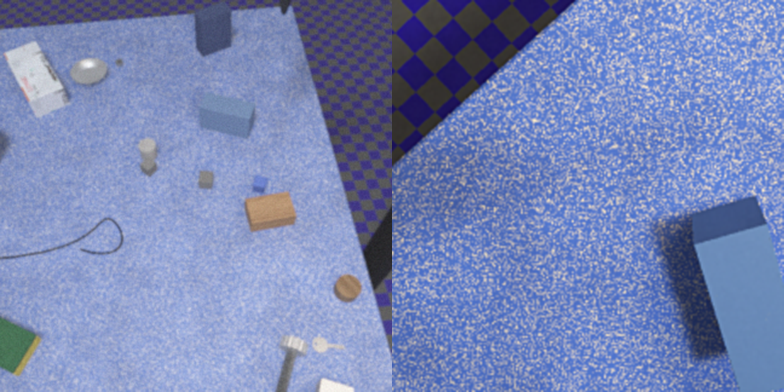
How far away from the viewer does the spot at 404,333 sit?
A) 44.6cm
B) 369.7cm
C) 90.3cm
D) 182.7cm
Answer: A) 44.6cm
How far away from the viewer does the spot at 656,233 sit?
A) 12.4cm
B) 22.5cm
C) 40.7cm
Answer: C) 40.7cm
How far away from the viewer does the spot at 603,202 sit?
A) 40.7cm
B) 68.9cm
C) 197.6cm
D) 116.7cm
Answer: A) 40.7cm
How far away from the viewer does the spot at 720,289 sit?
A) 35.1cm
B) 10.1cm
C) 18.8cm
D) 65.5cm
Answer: A) 35.1cm
